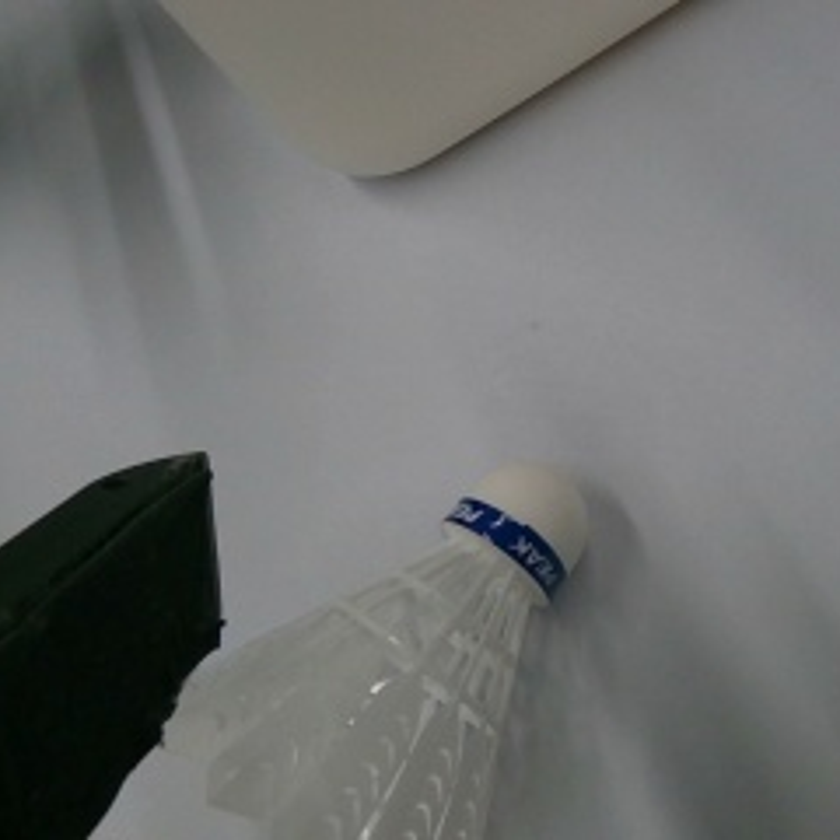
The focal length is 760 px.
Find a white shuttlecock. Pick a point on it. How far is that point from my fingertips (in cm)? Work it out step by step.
Where the fingertips would meet: at (569, 464), depth ≈ 11.2 cm
White shuttlecock: at (337, 726), depth ≈ 11.9 cm
Ahead = object depth - fingertip depth = 11.9 - 11.2 = 0.7 cm
Right of the fingertips ≈ -3.6 cm
Down from the fingertips ≈ 4.1 cm
Distance = √(ahead² + right² + down²) = √(0.7² + (-3.6)² + 4.1²) = 5.5 cm
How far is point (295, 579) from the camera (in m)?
0.180
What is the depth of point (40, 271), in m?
0.258
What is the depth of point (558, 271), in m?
0.188
